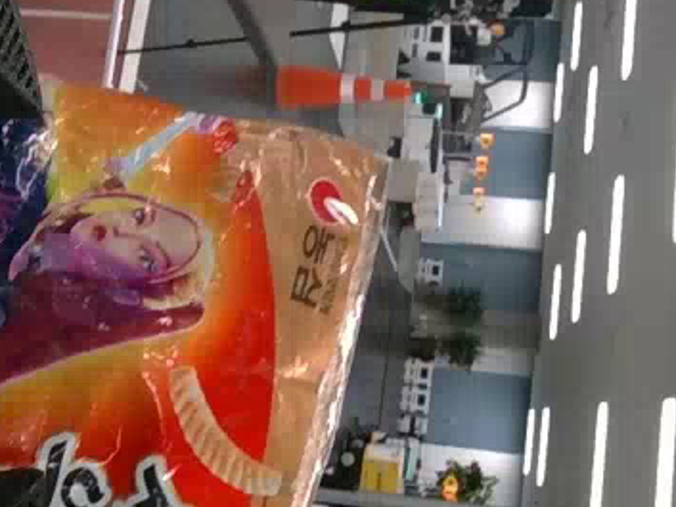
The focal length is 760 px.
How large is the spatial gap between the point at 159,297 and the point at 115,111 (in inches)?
2.20

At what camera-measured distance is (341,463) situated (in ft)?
21.298

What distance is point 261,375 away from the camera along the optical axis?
0.209 m

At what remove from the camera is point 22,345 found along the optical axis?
0.197m

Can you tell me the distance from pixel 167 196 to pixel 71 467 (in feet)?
0.257

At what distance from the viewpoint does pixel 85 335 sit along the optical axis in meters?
0.199

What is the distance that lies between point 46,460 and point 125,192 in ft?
0.247

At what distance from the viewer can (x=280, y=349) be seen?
21.3 centimetres

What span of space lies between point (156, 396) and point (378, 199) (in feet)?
0.312

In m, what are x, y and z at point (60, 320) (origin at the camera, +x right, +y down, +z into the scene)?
(-0.074, 0.018, 0.199)

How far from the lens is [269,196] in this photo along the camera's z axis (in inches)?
8.86

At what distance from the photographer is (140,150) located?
215 mm

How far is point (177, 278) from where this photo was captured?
0.208 meters

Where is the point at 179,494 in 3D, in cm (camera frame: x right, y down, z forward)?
(-4.3, 6.5, 20.0)

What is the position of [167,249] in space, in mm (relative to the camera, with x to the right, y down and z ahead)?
(-47, -1, 209)

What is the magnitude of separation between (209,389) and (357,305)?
2.12 inches

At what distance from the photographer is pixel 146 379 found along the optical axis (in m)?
0.200
